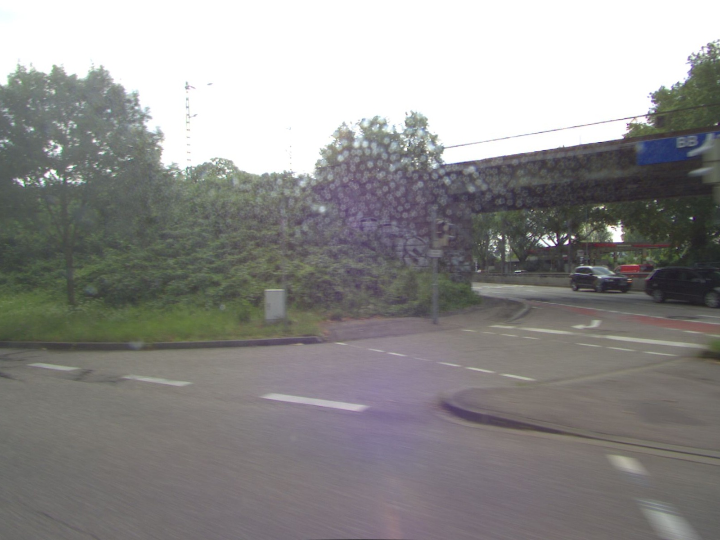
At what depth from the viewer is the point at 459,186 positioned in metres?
23.0

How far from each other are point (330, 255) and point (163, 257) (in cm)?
783

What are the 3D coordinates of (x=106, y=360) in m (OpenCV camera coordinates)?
(-5.11, 1.75, 8.86)

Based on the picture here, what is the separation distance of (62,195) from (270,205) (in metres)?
10.0

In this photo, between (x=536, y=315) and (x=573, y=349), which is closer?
(x=573, y=349)

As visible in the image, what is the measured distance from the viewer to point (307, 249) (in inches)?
830

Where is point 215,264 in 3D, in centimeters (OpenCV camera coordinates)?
(-605, -22, 1851)

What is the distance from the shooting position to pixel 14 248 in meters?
26.6

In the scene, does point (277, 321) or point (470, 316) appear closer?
point (277, 321)

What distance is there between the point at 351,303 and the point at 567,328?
7.27 metres

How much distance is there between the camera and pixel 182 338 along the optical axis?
1128 cm

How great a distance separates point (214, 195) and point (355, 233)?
28.6 ft

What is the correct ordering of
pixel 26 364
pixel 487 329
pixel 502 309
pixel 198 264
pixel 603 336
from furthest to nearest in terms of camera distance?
1. pixel 198 264
2. pixel 502 309
3. pixel 487 329
4. pixel 603 336
5. pixel 26 364

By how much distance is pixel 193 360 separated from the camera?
881 cm

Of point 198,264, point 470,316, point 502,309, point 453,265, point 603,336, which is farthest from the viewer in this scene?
point 453,265

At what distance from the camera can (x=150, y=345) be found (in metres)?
10.9

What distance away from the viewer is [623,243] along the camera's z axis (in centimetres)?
7640

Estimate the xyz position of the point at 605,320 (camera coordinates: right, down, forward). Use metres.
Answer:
(7.93, 1.57, 14.23)

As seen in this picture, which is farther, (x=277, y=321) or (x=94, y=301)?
(x=94, y=301)

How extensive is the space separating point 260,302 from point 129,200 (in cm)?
601

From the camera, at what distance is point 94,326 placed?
39.7ft

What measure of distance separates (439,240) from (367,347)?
13.7m

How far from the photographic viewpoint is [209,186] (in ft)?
89.1
